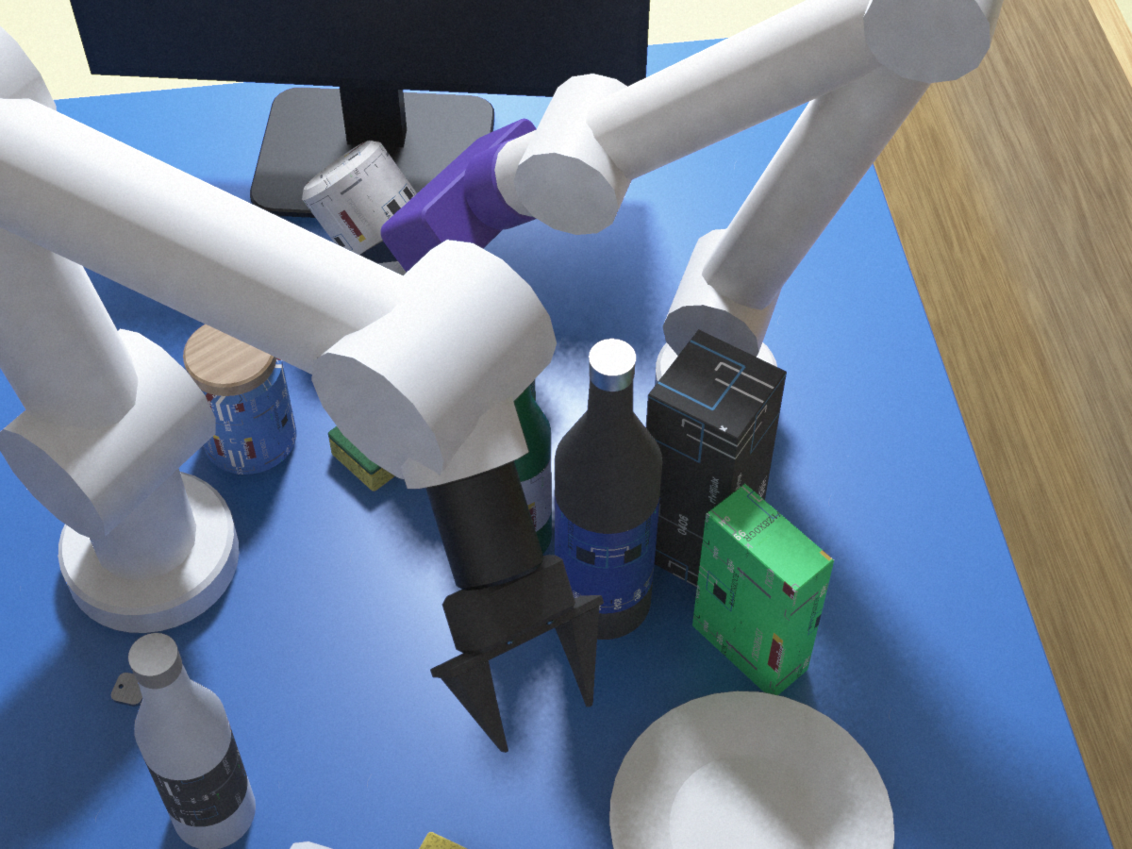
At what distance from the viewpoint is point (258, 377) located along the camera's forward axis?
1.324 meters

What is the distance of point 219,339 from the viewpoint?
1.342m

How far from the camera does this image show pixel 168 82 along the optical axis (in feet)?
9.524

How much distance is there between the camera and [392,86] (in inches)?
61.22

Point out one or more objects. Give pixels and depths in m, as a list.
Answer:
- box (709, 440): 1.192 m

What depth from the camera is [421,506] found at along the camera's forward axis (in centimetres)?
139.3

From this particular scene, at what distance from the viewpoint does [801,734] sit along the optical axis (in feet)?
4.116

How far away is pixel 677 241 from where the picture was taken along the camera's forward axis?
1.570 m

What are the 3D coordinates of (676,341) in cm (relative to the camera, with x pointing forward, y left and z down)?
(135.8, -8.9, -6.7)

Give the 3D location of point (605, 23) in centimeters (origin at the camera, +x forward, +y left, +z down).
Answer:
(147.9, -3.4, -35.0)

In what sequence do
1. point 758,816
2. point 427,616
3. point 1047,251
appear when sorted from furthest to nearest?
1. point 1047,251
2. point 427,616
3. point 758,816

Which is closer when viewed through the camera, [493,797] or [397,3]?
[493,797]

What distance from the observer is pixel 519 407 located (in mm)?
1219

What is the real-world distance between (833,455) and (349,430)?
511mm

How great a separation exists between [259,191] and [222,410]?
332mm

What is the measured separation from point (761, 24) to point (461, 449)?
0.356m

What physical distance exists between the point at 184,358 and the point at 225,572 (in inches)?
6.70

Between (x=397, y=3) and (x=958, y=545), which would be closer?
(x=958, y=545)
